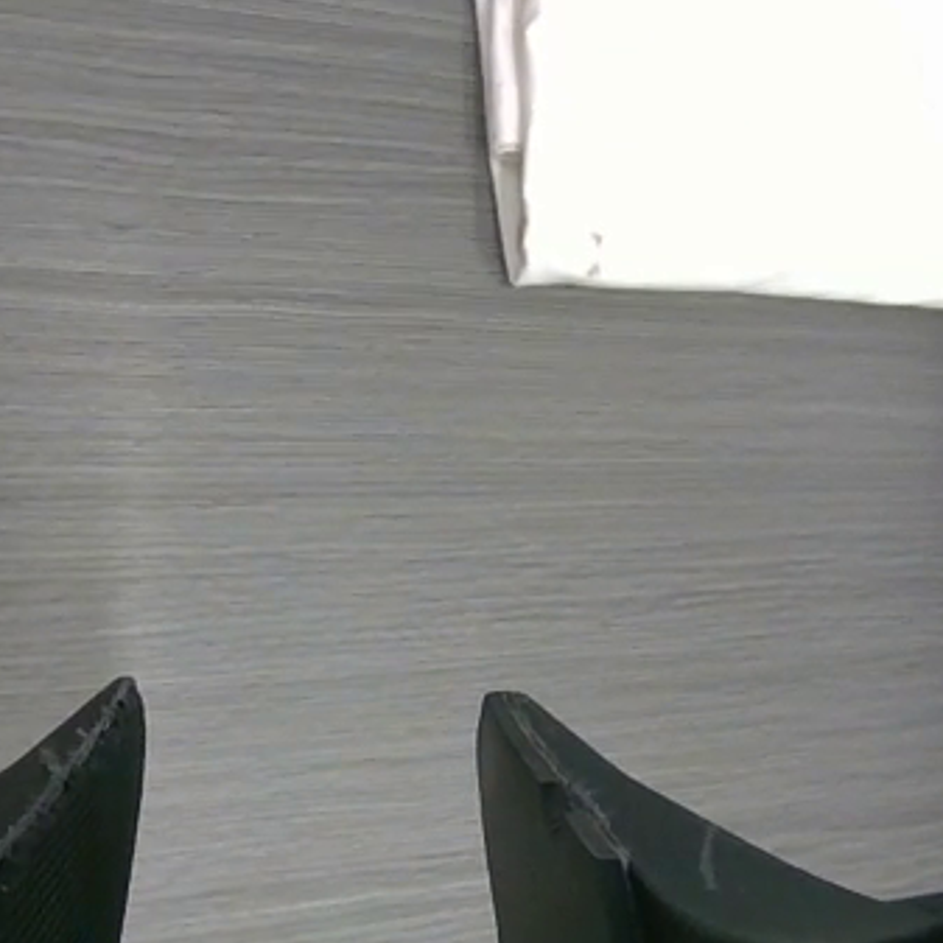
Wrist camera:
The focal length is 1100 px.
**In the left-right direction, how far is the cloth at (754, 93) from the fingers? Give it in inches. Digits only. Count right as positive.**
+6

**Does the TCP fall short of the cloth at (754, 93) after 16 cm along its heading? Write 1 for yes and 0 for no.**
1

